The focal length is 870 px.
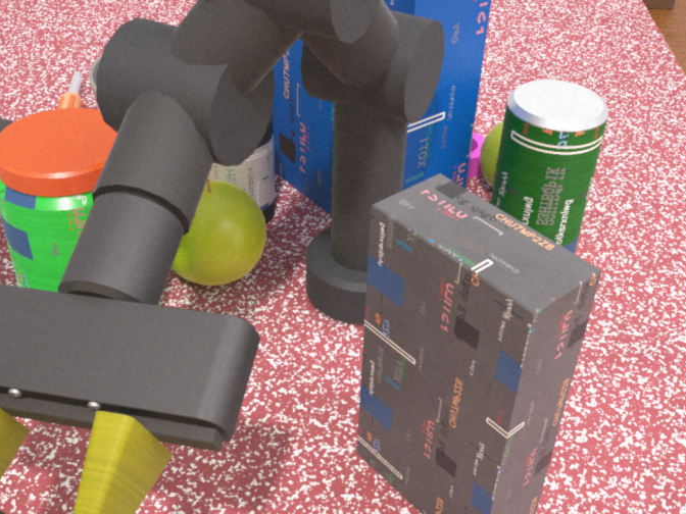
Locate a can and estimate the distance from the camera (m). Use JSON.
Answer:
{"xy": [549, 157], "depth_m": 0.554}

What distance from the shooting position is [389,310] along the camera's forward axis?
15.80 inches

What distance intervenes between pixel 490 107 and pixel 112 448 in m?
0.587

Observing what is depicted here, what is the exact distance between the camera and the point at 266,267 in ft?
2.008

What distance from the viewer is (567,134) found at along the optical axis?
542 mm

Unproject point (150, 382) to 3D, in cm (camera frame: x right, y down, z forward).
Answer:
(-7.2, 4.7, 32.7)

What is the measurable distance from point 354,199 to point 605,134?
0.352 metres

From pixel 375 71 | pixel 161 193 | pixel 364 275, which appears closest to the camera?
pixel 161 193

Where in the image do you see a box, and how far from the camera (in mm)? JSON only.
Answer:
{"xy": [467, 350], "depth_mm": 367}

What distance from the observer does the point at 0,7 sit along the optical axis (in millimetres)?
959

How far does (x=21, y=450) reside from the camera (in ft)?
1.572

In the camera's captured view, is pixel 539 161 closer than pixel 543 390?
No

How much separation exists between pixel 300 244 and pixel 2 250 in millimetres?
211

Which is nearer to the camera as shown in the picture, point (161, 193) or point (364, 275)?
point (161, 193)

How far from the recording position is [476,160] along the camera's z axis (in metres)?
0.704

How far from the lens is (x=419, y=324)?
38.7 cm

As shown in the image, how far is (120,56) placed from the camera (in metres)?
0.398

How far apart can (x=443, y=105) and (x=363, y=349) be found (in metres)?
0.202

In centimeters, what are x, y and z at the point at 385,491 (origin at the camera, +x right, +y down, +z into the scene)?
(2.3, 12.5, 46.4)
